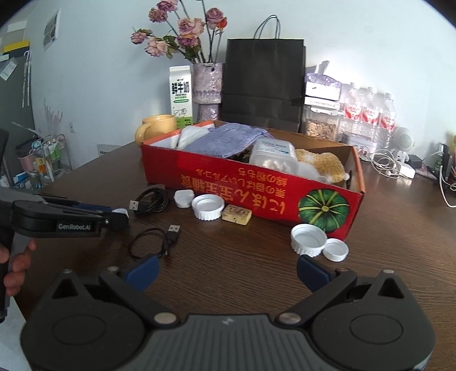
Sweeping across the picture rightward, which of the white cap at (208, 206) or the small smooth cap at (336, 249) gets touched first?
the white cap
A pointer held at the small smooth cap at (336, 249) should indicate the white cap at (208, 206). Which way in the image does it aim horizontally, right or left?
left
